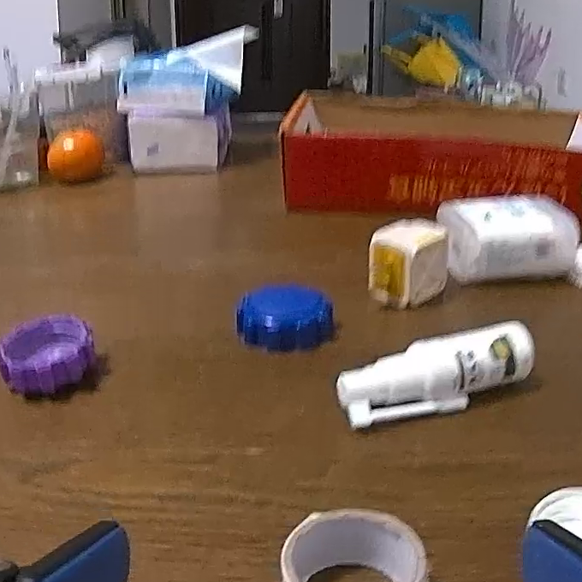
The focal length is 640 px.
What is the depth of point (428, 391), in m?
0.290
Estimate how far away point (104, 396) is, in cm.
30.9
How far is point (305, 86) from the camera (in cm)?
464.5
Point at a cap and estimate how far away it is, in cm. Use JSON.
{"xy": [276, 318], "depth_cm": 34.1}
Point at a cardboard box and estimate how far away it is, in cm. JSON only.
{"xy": [353, 152], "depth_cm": 50.4}
